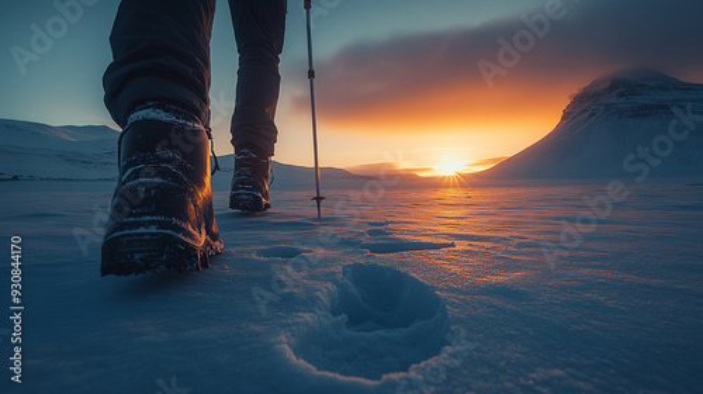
Would you say the hiking boot at (160,196) is wider than 5.6 cm? True or false? True.
